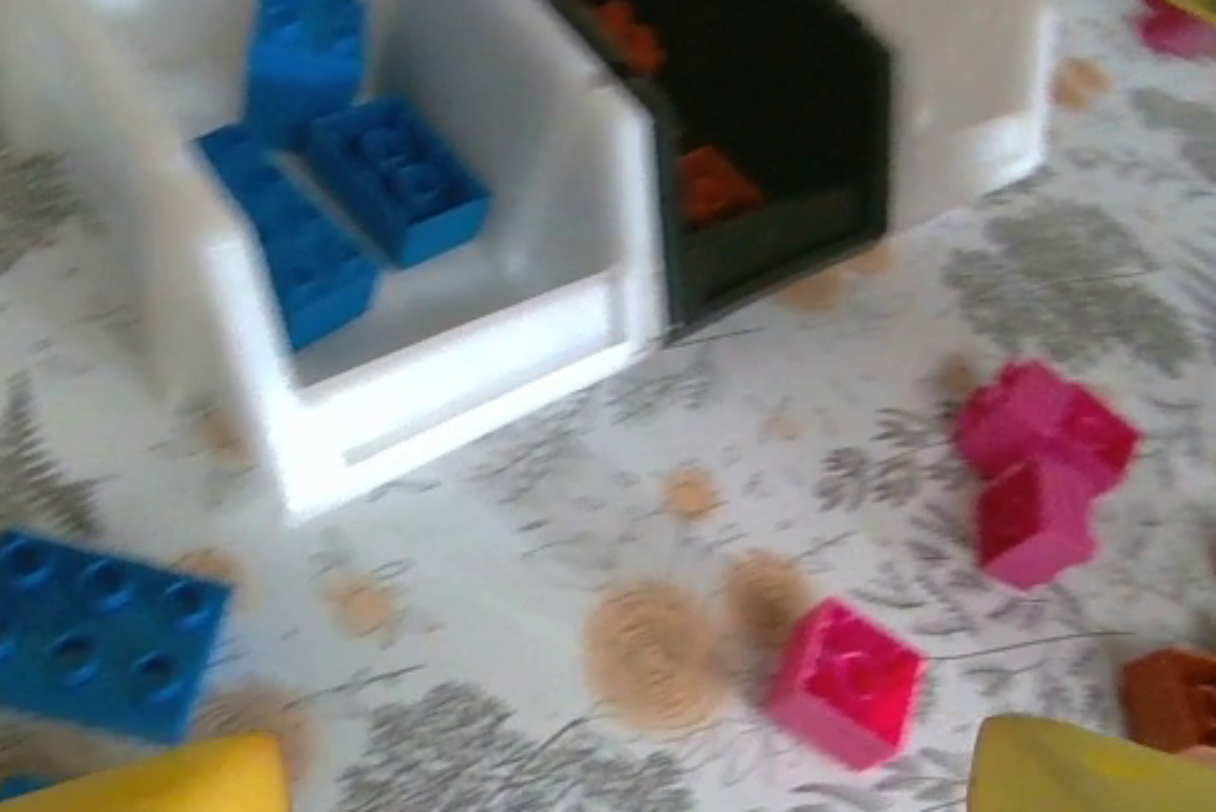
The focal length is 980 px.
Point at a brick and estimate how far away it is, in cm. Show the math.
Pixel: (78, 630)
Edges: (58, 720), (100, 553)
Size in pixels = sqrt((100 - 58)^2 + (720 - 553)^2) = 172 px
Actual size ≈ 3.3 cm
Distance from the camera = focal length * actual size / size in pixels = 980 * 3.3 / 172 = 18.8 cm
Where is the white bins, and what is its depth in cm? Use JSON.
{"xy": [428, 356], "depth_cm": 23.0}
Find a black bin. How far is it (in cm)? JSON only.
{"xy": [782, 68], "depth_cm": 34.9}
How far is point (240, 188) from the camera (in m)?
0.265
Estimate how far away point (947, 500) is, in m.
0.332
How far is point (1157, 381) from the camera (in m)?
0.421
